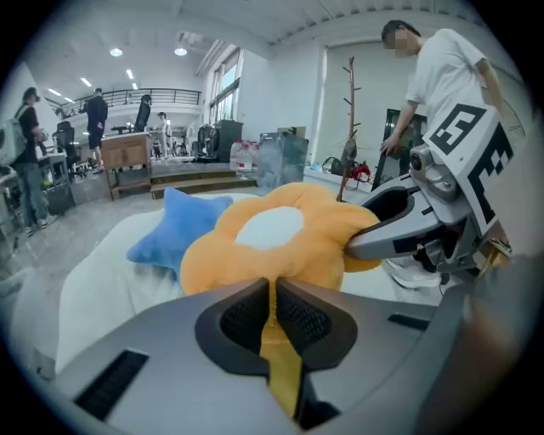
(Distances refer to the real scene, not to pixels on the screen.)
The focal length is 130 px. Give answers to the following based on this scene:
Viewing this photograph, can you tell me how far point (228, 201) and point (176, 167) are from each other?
197.9 centimetres

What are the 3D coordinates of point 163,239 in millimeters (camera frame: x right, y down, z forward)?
(-243, 57, 241)

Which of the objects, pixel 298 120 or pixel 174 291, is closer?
pixel 174 291

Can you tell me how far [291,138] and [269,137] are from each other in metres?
0.319

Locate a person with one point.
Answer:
[442,86]

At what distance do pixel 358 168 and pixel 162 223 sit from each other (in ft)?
6.017

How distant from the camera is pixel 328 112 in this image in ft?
4.869

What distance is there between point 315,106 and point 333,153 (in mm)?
751

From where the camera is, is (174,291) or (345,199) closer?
(174,291)

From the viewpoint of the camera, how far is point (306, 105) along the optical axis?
1.559m

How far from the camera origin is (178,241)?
25.0 centimetres

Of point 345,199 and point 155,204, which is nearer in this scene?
point 155,204

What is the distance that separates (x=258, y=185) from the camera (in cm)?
198.4

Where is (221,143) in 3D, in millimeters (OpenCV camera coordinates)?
(-979, -1426, 2291)

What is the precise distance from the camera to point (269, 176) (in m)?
1.749

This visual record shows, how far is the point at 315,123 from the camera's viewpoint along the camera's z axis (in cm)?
162.1

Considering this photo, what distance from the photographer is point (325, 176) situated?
1.657 m

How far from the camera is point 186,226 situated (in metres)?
0.270
